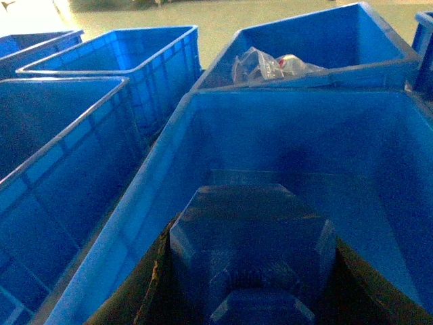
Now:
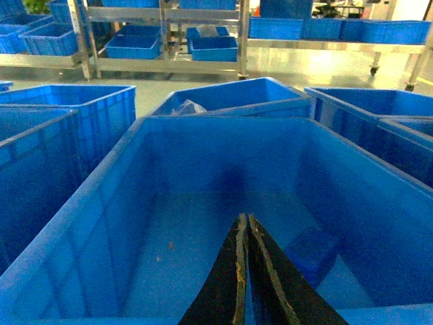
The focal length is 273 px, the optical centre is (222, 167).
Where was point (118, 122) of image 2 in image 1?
[179, 75]
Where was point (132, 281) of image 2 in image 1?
hidden
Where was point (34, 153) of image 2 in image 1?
[86, 140]
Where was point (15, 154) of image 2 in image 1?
[67, 148]
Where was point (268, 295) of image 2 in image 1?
on the gripper
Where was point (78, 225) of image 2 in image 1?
[92, 290]
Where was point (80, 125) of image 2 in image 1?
[135, 92]
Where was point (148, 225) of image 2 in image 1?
hidden
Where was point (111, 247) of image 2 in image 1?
hidden
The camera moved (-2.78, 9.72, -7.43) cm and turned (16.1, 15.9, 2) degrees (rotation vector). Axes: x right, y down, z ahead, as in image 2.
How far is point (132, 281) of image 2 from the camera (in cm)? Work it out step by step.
Match in image 1: hidden, so can't triangulate
Depth by eye ≈ 35.3 cm
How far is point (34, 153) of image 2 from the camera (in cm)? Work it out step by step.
Match in image 1: (86, 140)
Lens distortion: small
Corrected for the turn = (86, 140) rotated by (-16.1, -15.9, -2) degrees = (-31, 228)
Disparity in y = 228 - 153 = 75 px
Pixels from centre = 228 - 167 = 61 px
Depth = (focal length · move down - pixels from centre · move ahead) / disparity = (273 · 9.72 - 61 · (-7.43)) / 75 = (2653.56 - (-453.23)) / 75 = 3106.79 / 75 = 41.4 cm
